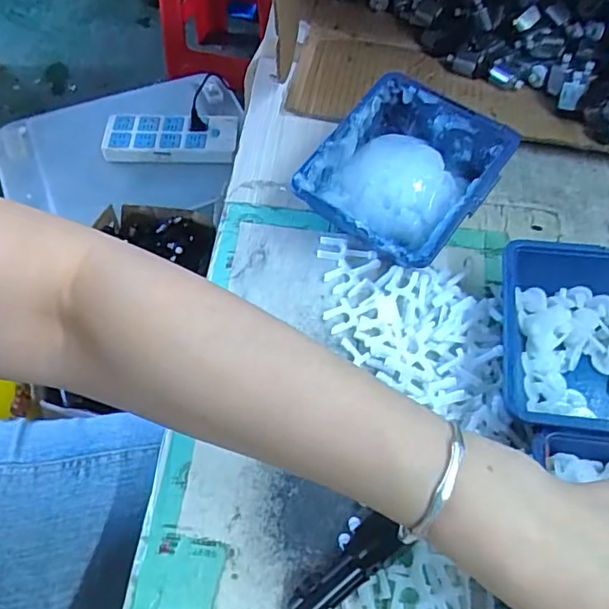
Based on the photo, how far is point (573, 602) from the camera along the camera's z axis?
19.0 cm

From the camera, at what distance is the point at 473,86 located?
1.569ft

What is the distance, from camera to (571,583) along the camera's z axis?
189 millimetres

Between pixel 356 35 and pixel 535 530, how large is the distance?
470mm

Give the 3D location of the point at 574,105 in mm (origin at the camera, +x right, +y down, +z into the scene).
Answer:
(219, -161, 447)

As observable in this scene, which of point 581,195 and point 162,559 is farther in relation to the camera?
point 581,195

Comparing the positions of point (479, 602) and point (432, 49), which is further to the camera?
point (432, 49)

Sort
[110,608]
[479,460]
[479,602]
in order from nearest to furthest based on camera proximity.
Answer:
1. [479,460]
2. [479,602]
3. [110,608]

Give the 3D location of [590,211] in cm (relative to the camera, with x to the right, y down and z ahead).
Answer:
(22.0, -7.1, 42.4)

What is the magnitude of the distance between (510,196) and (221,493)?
303 millimetres

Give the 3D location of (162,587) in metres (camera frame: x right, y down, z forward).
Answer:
(-0.073, 0.145, 0.282)

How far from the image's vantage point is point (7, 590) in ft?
1.118

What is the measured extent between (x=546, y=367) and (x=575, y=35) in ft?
1.044

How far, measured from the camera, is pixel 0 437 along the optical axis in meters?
0.402

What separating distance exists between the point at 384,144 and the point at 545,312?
0.166 m

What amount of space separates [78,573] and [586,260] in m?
0.373

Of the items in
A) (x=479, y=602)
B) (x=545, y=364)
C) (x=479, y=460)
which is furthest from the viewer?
(x=545, y=364)

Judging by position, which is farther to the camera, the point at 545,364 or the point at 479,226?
the point at 479,226

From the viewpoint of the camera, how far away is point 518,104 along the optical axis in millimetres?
463

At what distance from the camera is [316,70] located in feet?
1.656

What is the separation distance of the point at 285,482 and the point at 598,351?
0.214 metres

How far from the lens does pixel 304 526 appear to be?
0.984 feet

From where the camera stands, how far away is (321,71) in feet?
1.655
